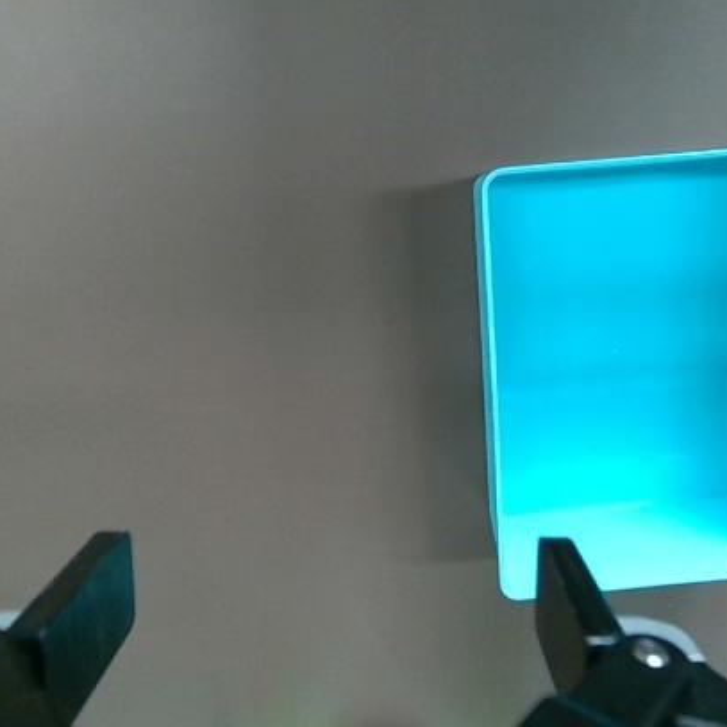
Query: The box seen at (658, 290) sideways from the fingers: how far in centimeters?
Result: right: 22.3 cm
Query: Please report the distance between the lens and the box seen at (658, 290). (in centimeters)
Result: 53.0 cm
